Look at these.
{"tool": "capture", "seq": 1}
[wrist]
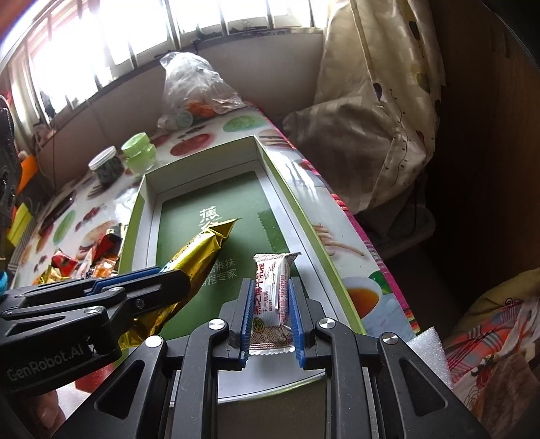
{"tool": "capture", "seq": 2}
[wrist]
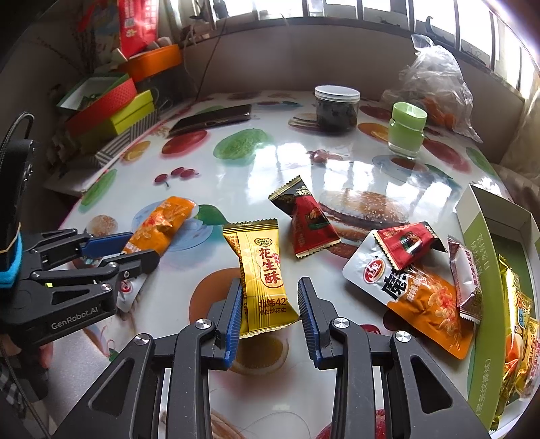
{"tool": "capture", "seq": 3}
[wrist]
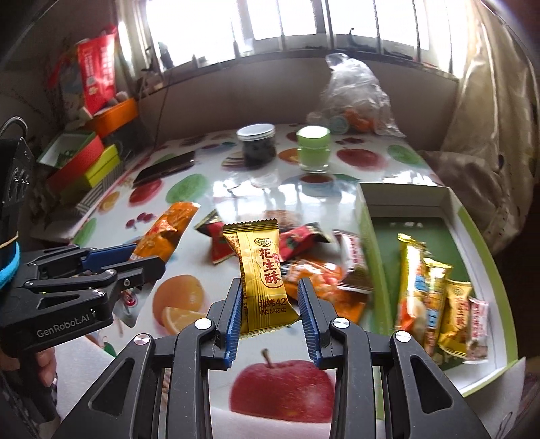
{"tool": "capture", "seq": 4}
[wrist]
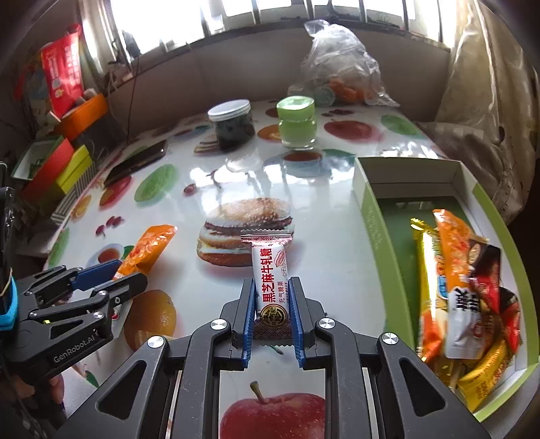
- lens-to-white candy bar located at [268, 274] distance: 0.113 meters
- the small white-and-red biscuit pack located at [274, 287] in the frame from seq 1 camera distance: 0.118 meters
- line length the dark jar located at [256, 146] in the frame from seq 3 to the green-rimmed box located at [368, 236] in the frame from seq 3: 0.262 meters
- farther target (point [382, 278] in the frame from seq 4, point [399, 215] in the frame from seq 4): point [399, 215] in the frame from seq 4
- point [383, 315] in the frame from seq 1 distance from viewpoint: 0.117 meters
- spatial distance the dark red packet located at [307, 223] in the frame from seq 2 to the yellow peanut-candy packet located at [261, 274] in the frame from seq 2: 0.058 meters
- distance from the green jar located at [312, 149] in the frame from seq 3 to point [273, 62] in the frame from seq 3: 0.382 meters
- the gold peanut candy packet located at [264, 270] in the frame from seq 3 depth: 0.117 meters
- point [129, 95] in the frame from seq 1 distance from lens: 0.415 meters
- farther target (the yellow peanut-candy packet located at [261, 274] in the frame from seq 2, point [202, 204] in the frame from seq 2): point [202, 204] in the frame from seq 2
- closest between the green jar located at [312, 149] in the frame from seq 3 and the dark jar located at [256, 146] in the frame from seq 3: the green jar
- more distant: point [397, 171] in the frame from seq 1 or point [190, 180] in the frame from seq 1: point [397, 171] in the frame from seq 1
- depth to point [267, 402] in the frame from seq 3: 0.120 meters
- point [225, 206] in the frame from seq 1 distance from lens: 0.205 meters
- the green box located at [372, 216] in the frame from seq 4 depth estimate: 0.151 meters
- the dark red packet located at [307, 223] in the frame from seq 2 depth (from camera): 0.153 meters
